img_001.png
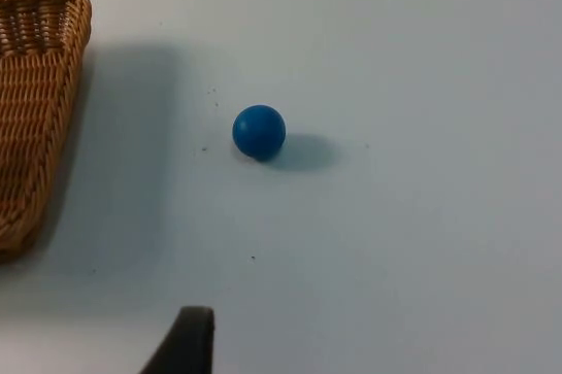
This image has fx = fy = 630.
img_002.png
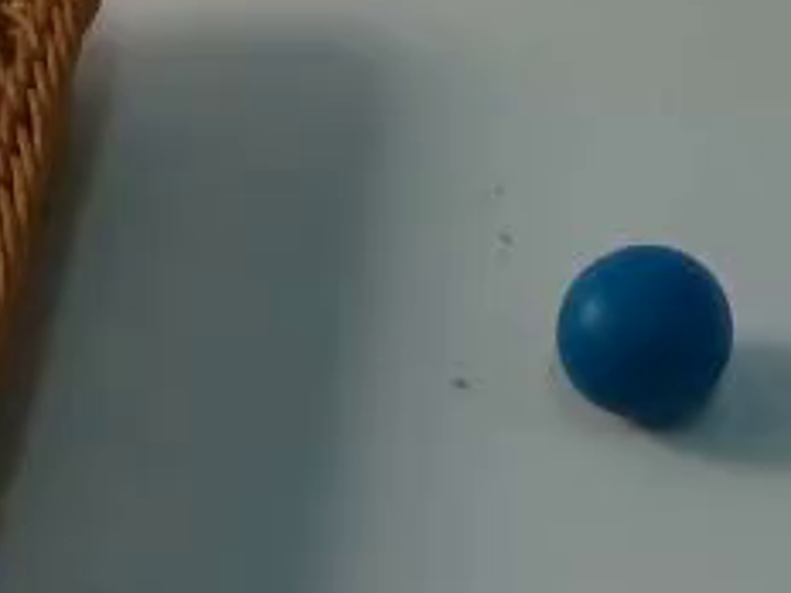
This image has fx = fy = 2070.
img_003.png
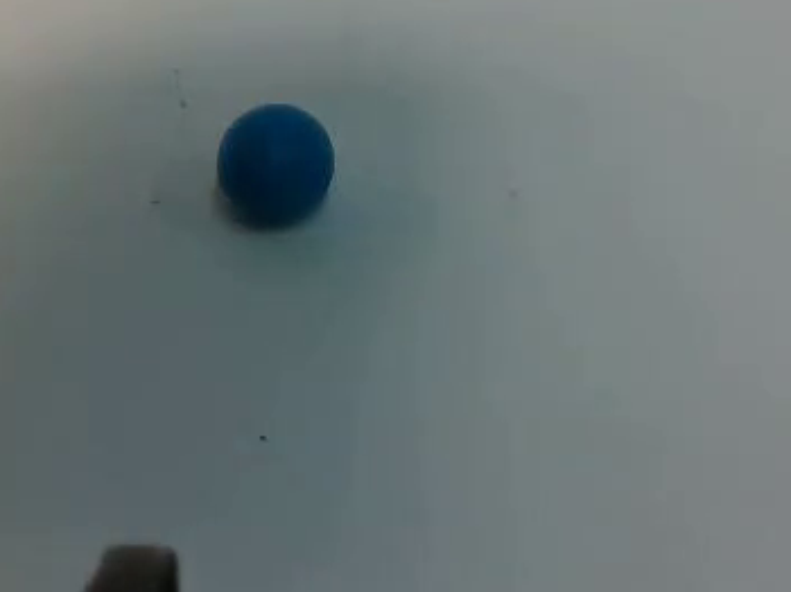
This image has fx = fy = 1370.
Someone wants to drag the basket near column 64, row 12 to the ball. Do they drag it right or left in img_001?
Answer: right
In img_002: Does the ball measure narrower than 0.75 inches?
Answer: no
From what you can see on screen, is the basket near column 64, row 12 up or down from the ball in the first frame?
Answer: up
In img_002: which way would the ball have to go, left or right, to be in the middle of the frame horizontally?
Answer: left
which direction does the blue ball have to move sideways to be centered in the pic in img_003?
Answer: right
